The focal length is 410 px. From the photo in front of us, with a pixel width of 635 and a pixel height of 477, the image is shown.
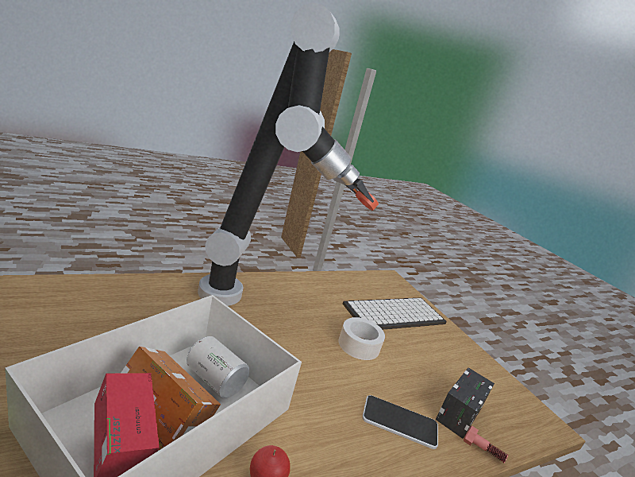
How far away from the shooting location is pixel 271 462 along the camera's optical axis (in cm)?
64.0

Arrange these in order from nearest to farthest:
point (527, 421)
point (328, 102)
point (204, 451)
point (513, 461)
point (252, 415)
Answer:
point (204, 451) < point (252, 415) < point (513, 461) < point (527, 421) < point (328, 102)

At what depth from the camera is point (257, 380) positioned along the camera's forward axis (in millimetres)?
853

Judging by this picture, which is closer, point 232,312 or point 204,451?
point 204,451

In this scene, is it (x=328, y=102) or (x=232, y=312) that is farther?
(x=328, y=102)

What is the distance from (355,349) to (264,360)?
10.62 inches

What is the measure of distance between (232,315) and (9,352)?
0.417m

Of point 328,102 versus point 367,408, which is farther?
point 328,102

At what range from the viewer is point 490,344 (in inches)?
104.23

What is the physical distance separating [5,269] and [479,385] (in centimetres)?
235.6

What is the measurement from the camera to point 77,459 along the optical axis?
0.627 metres

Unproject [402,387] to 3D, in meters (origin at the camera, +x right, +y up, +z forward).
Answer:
(0.196, -0.344, 0.959)

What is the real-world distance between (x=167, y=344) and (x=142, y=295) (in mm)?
243

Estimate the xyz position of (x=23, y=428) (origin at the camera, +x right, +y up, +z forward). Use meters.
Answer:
(-0.428, -0.276, 0.603)

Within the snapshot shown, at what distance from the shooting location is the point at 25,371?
0.627 metres

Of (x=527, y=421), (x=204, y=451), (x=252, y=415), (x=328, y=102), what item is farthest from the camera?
(x=328, y=102)

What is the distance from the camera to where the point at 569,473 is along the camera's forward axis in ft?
5.969

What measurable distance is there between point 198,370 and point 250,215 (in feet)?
1.240

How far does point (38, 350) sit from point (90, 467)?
29.6 centimetres

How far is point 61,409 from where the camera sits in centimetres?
69.6

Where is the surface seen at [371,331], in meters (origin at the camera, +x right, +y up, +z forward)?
(0.142, -0.241, 1.080)

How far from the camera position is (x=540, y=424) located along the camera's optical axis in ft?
3.148

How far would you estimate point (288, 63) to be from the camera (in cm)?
86.7
